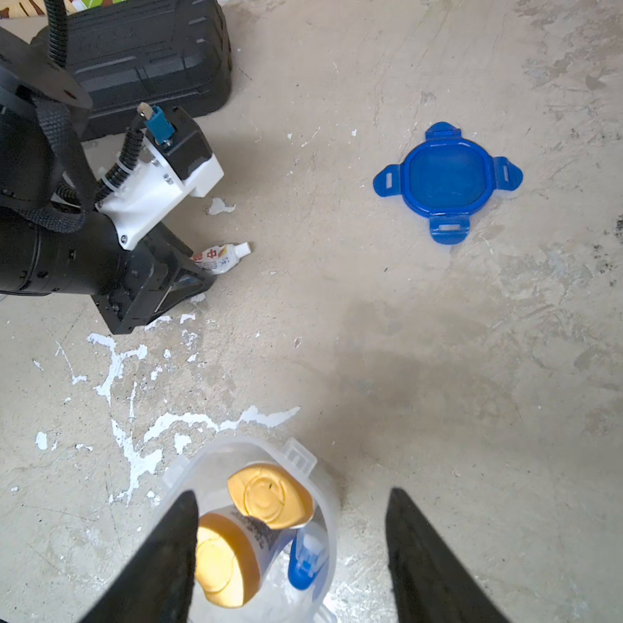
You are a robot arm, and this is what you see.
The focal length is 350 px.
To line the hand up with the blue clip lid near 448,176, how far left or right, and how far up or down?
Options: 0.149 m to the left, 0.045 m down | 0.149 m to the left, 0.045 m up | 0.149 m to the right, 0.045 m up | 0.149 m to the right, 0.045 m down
0.149 m to the right, 0.045 m up
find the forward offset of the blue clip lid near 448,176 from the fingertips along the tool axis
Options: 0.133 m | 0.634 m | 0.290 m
0.290 m
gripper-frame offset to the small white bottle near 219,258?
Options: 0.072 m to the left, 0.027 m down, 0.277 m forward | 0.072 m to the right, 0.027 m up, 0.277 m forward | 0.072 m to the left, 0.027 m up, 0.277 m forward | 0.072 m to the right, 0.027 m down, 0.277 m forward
0.072 m to the left, 0.027 m down, 0.277 m forward
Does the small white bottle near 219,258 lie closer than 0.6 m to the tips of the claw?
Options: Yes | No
Yes
